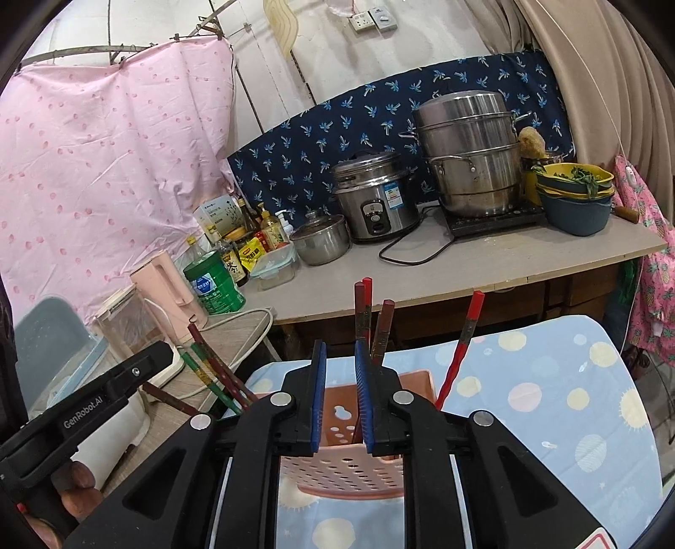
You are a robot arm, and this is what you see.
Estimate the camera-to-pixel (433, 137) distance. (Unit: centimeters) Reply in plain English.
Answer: Pixel (433, 137) sits about 54.0 centimetres away.
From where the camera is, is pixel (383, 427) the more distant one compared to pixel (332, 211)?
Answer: nope
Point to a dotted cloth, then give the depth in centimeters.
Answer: (549, 380), 24.7 centimetres
